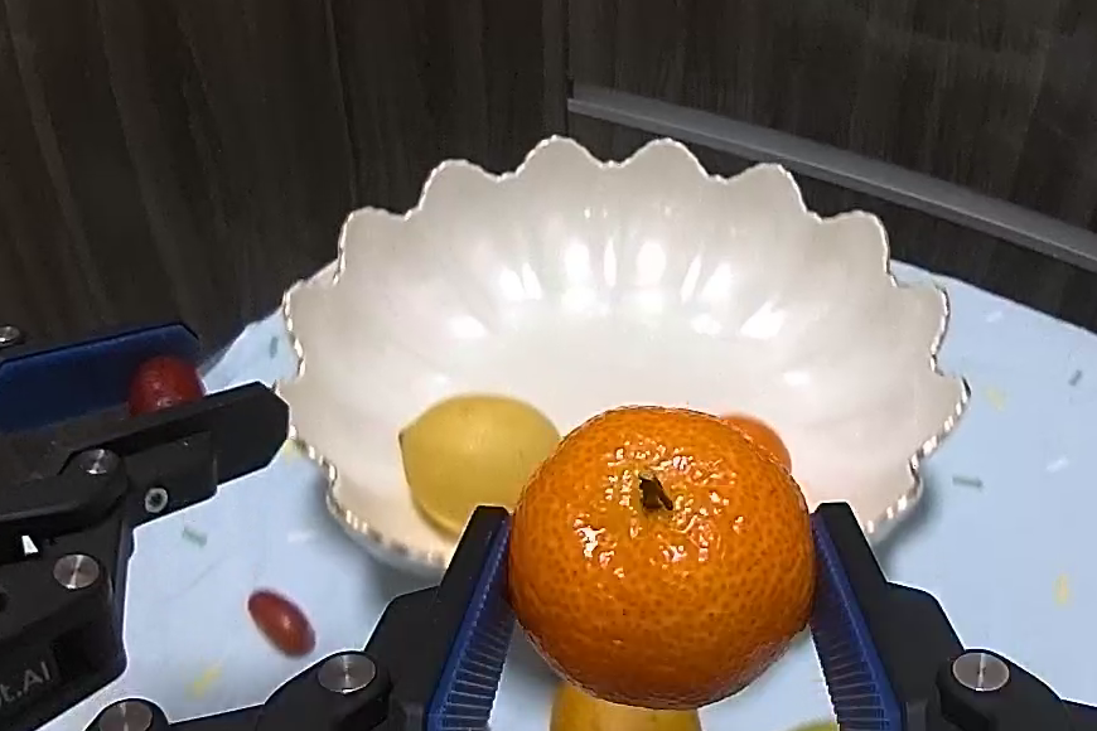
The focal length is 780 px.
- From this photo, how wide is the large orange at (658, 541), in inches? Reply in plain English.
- That'd be about 1.7 in.
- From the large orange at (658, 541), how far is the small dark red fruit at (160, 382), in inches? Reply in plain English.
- Close to 4.6 in.
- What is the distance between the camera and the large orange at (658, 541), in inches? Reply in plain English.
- It's about 3.8 in away.
